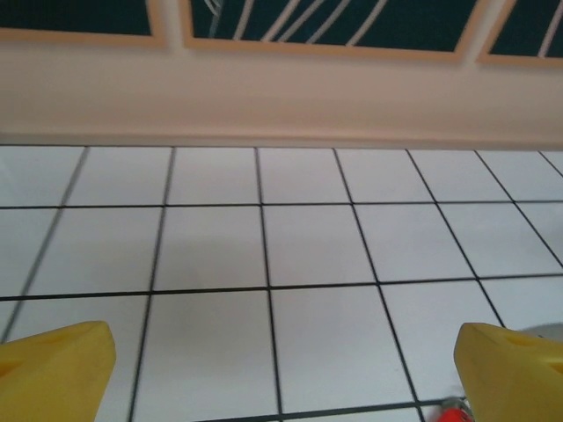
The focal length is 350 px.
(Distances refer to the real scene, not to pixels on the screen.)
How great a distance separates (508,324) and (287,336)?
19.4 centimetres

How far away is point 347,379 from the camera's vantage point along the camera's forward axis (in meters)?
0.26

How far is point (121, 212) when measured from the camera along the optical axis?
0.35 metres

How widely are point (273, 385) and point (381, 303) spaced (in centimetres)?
11.6

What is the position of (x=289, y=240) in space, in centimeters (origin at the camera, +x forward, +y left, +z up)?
(34.1, -1.0, -2.7)

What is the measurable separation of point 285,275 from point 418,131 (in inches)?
12.36

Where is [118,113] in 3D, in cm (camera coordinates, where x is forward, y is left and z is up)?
(43.2, 20.2, 12.4)

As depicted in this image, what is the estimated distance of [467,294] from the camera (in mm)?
315

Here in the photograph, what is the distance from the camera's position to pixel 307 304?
296mm

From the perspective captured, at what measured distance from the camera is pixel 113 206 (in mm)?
351

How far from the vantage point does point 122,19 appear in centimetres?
35.6

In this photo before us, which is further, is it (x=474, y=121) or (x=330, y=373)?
(x=474, y=121)

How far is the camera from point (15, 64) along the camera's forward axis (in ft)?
1.24

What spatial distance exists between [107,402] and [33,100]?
360mm

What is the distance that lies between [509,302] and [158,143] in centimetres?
41.2

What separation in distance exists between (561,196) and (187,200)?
447mm

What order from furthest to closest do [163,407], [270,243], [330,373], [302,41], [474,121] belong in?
[474,121] > [302,41] > [270,243] > [330,373] > [163,407]

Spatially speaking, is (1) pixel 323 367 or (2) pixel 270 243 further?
(2) pixel 270 243

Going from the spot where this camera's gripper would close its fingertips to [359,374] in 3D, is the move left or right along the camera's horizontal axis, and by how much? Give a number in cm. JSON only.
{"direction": "right", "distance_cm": 5.9}

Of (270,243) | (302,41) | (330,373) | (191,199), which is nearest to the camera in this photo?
(330,373)

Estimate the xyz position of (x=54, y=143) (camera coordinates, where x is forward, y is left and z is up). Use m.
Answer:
(0.416, 0.273, 0.084)

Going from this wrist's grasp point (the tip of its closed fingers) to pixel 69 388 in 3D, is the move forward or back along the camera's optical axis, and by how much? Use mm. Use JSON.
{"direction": "back", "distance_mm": 17}

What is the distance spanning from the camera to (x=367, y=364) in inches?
10.46

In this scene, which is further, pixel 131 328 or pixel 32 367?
pixel 131 328

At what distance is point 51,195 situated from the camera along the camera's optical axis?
0.35 m

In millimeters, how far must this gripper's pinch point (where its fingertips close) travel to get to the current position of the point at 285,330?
194

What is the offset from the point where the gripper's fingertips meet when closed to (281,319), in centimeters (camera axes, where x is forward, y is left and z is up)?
(19.1, 0.0, -5.3)
